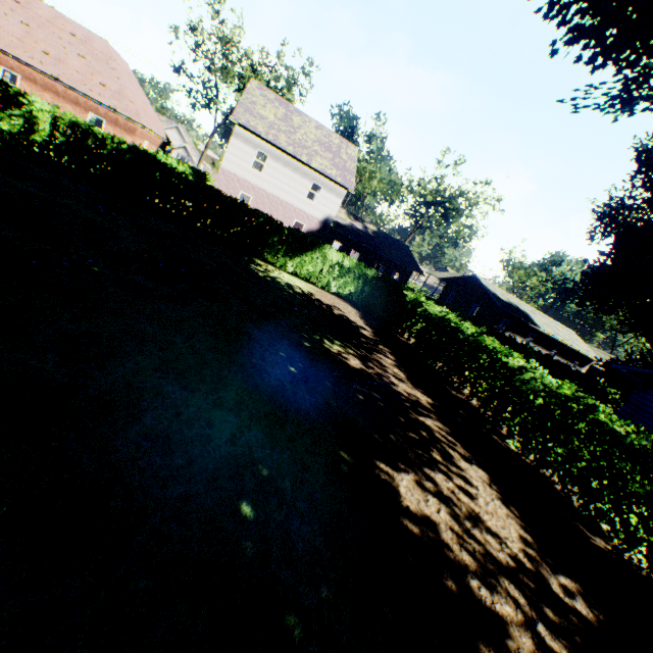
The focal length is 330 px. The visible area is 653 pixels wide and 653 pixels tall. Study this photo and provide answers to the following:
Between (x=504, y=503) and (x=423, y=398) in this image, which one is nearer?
(x=504, y=503)

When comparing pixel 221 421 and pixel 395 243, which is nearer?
pixel 221 421

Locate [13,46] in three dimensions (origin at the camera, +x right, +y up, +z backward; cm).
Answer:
(-2014, 1804, -2103)

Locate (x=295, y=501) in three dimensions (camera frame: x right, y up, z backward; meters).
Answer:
(-0.36, -2.03, -3.79)

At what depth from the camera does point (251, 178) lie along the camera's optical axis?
26.8m

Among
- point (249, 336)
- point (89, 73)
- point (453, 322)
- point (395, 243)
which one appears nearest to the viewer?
point (249, 336)

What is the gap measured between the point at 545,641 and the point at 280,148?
1159 inches

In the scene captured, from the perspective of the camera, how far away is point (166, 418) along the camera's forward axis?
400 centimetres

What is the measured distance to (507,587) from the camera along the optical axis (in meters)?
4.17

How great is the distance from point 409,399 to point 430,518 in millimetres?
4232

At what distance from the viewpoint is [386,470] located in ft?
17.1

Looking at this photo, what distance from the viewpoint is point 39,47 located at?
21969 millimetres

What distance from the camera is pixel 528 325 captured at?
39969 millimetres

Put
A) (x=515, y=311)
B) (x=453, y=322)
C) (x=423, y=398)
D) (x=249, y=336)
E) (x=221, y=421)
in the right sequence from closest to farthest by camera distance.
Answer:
(x=221, y=421) → (x=249, y=336) → (x=423, y=398) → (x=453, y=322) → (x=515, y=311)

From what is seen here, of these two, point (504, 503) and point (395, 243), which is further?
point (395, 243)

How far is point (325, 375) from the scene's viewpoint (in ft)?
24.6

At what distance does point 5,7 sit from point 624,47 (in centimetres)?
3552

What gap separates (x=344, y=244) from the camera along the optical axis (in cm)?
3070

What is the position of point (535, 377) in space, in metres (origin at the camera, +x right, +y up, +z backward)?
(5.55, -1.34, -8.69)

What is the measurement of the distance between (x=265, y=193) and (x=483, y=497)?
2704 cm

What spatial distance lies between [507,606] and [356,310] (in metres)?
14.0

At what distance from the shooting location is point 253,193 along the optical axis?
27.2 metres

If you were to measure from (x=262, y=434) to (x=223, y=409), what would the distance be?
66 cm
